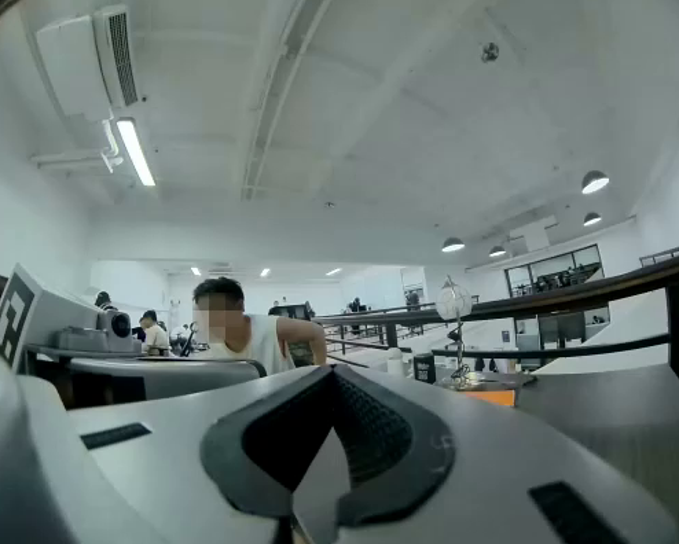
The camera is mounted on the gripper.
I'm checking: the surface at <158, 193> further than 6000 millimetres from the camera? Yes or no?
no
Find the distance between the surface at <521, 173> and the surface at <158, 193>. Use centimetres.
About 724.2 centimetres apart.
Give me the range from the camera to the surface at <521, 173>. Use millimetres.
3352 millimetres.
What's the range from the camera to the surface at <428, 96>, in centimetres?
I'd estimate 214.5 centimetres.
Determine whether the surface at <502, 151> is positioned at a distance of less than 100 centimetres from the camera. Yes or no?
no
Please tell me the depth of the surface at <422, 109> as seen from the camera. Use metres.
Around 2.334 metres.
